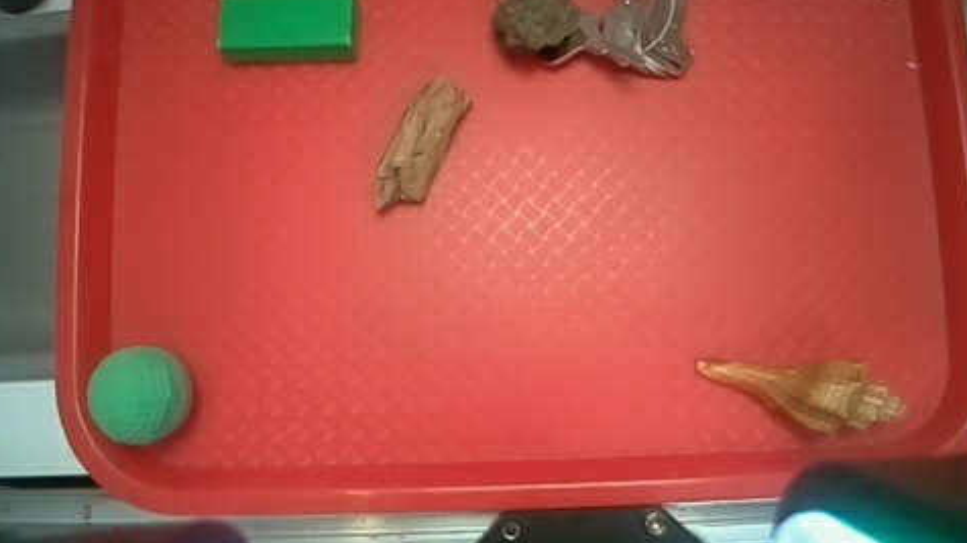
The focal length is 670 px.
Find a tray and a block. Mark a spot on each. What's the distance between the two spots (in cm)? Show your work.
Tray: at (526, 438), depth ≈ 30.4 cm
Block: at (288, 27), depth ≈ 30.8 cm
Offset across the image ≈ 22.1 cm
Depth offset = 30.8 - 30.4 = 0.4 cm
Distance = √(offset across the image² + depth offset²) = √(22.1² + 0.4²) = 22.1 cm
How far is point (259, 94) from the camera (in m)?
0.32
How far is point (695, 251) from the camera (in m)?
0.32
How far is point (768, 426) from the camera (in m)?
0.31
